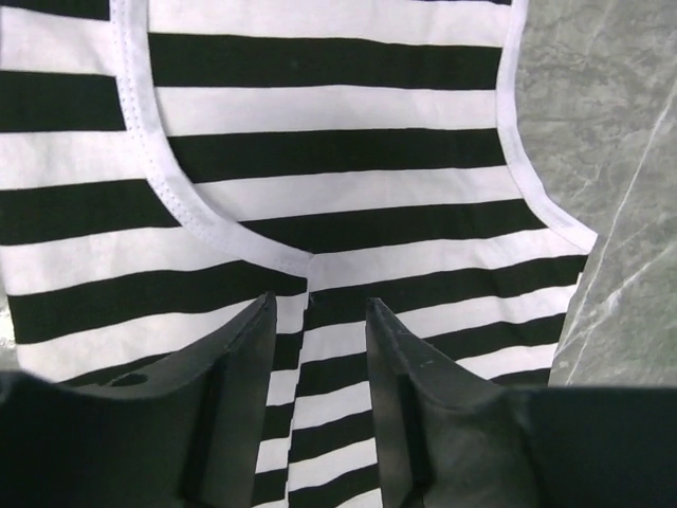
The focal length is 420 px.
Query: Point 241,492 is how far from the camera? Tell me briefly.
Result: Point 241,492 sits 10.1 cm from the camera.
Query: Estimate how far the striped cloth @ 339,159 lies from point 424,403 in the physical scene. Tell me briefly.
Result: Point 424,403 and the striped cloth @ 339,159 are 15.1 cm apart.
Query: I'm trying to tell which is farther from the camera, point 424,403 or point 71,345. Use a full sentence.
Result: Comparing point 424,403 with point 71,345, the object at greater depth is point 71,345.
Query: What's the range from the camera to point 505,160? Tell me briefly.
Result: In camera coordinates, point 505,160 has a depth of 22.3 cm.
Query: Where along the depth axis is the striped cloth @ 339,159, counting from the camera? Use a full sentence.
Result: The photo places the striped cloth @ 339,159 at a depth of 19.3 cm.
